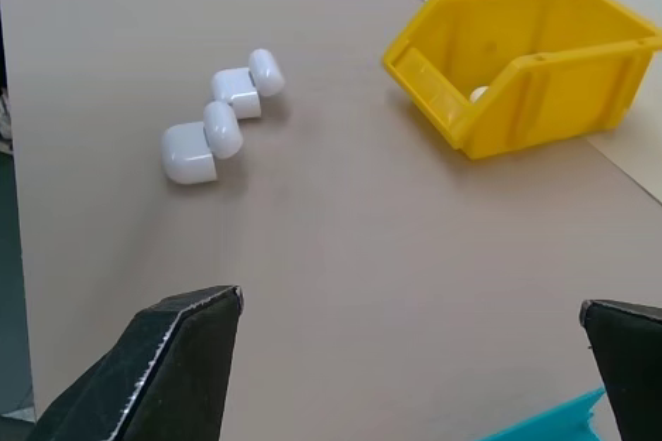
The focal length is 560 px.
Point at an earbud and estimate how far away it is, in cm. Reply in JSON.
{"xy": [191, 147], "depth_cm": 34.5}
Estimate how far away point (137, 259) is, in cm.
30.8
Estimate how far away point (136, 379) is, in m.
0.063
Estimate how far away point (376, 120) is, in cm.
41.0
